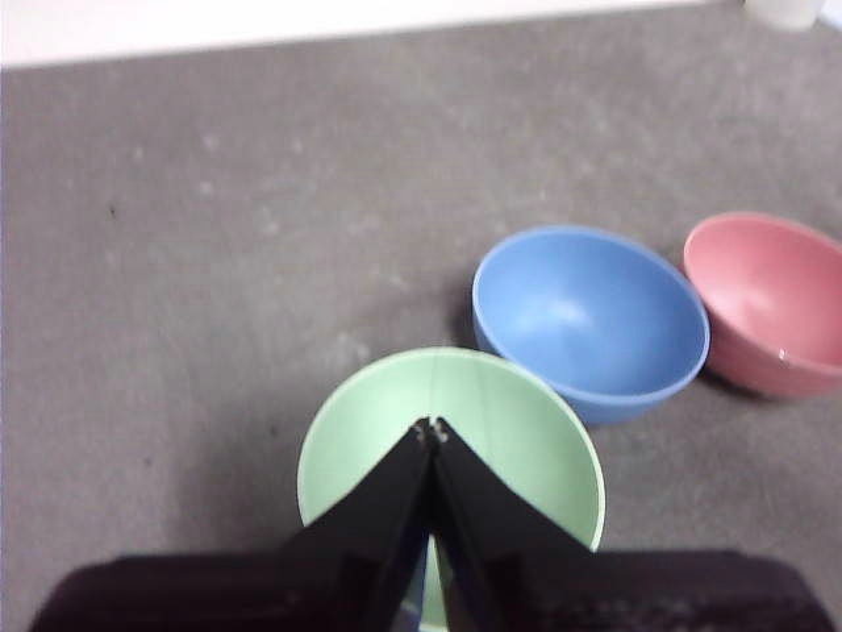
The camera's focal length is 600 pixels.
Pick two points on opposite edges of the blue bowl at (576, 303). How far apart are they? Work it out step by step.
Real size ≈ 14.9 cm
Edge pixels: (494, 248), (686, 384)
Size in pixels = sqrt((686 - 494)^2 + (384 - 248)^2) = 235 px
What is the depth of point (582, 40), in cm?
80.3
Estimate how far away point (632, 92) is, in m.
0.717
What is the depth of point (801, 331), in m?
0.458
